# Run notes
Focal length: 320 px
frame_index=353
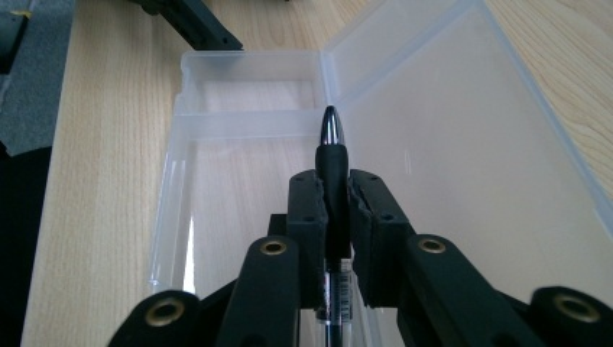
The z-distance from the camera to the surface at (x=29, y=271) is 18.8 cm.
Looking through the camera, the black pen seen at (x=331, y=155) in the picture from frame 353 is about 9.8 cm away.
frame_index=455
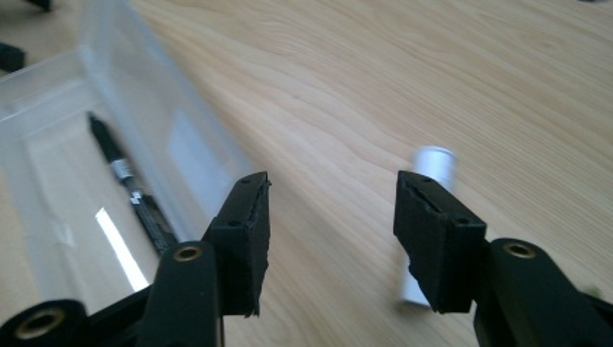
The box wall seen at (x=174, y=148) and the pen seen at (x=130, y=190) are 4.0 cm apart.
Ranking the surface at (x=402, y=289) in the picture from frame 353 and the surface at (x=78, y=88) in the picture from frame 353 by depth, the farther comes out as the surface at (x=78, y=88) in the picture from frame 353.
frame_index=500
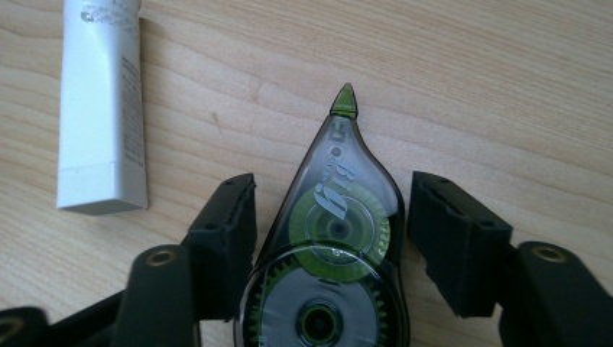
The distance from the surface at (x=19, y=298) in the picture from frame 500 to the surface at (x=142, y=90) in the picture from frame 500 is 8.4 cm.
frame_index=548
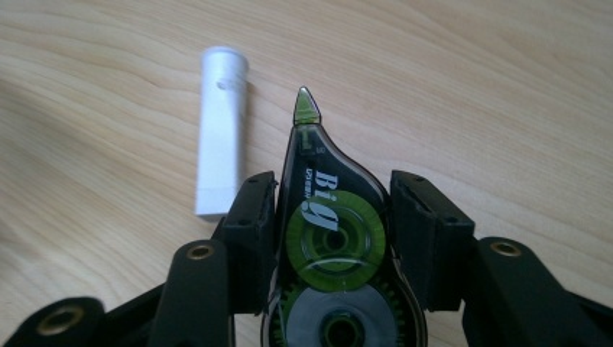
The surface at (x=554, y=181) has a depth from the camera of 16.3 cm.
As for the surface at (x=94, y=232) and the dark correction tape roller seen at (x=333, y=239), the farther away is the surface at (x=94, y=232).
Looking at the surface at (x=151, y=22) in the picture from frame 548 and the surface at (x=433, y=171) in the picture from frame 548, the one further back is the surface at (x=151, y=22) in the picture from frame 548.
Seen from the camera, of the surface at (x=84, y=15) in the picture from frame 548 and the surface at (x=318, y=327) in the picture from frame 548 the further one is the surface at (x=84, y=15) in the picture from frame 548.
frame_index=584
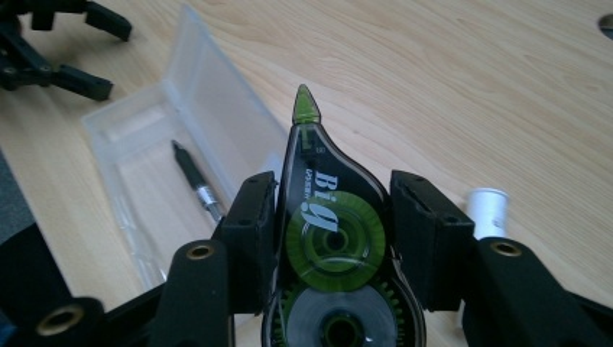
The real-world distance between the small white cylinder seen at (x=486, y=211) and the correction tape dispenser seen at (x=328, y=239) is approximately 15.5 cm.
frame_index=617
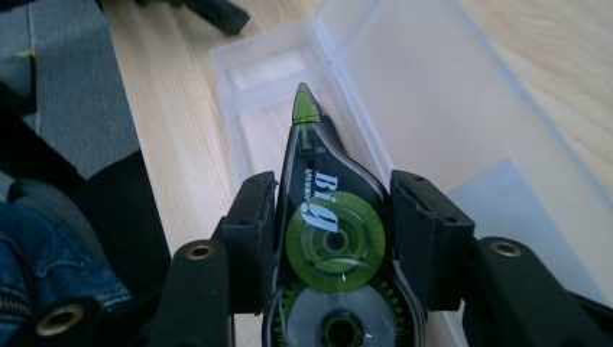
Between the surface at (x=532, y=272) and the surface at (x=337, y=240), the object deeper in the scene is the surface at (x=337, y=240).
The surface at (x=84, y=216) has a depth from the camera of 27.1 cm.
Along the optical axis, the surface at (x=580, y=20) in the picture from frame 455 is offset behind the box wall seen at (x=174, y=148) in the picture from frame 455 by 5.3 cm.
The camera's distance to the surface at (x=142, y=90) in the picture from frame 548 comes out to 18.7 cm.
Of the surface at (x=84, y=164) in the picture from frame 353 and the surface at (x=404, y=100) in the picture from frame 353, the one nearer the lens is the surface at (x=84, y=164) in the picture from frame 353.
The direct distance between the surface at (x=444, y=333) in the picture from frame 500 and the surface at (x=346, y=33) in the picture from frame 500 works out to 11.9 cm.
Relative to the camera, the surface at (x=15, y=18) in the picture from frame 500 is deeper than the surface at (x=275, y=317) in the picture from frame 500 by 6.1 cm.
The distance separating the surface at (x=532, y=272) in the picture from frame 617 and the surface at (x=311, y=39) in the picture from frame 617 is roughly 20.9 cm.
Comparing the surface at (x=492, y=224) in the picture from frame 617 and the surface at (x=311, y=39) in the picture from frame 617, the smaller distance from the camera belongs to the surface at (x=492, y=224) in the picture from frame 617.
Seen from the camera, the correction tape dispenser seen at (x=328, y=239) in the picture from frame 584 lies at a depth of 8.9 cm.
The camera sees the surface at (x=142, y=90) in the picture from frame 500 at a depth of 12.6 cm.
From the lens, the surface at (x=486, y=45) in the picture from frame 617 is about 20.9 cm away.
